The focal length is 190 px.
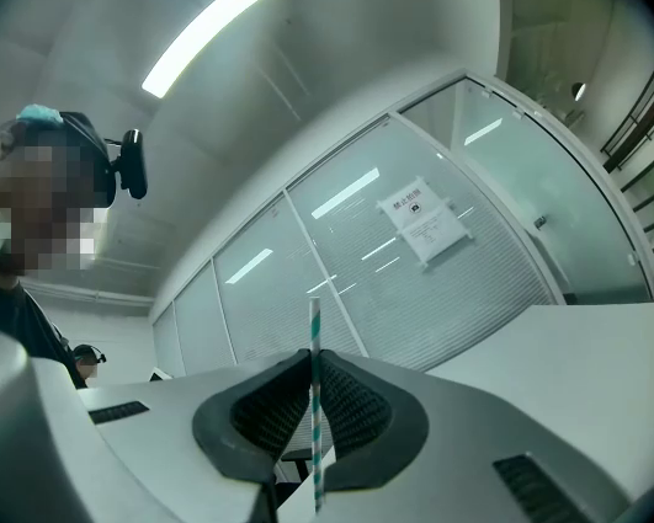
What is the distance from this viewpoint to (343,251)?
1.24 m

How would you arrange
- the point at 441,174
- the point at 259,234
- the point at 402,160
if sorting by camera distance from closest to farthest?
the point at 441,174 < the point at 402,160 < the point at 259,234

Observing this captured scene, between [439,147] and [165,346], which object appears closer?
[439,147]

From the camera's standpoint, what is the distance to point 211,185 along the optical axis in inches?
85.63

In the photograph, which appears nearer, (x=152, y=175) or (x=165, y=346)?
(x=152, y=175)

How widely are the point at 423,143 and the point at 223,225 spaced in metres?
2.03

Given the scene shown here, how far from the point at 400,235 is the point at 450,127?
101.9cm

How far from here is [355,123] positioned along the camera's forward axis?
1.39 m

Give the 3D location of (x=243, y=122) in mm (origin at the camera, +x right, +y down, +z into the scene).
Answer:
(-958, -1626, 1734)

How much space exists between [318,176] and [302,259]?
702 millimetres

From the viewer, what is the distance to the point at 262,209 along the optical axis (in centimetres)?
164.2

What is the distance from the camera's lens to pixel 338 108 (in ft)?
4.95

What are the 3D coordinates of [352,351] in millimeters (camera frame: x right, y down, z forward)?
(162, 550, 1077)

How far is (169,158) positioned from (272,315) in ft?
7.52

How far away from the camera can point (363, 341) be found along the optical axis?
1.07 meters

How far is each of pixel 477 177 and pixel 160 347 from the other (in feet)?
13.83

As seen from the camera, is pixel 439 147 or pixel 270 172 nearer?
pixel 439 147

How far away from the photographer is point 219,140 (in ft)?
5.89

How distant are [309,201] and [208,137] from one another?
1.61 meters

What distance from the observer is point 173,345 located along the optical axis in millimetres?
1978

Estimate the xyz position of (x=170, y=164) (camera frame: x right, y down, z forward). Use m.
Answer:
(-1.951, -1.225, 1.725)

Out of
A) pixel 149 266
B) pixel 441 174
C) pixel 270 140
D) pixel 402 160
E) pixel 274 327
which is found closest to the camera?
pixel 441 174

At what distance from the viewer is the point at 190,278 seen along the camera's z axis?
77.95 inches
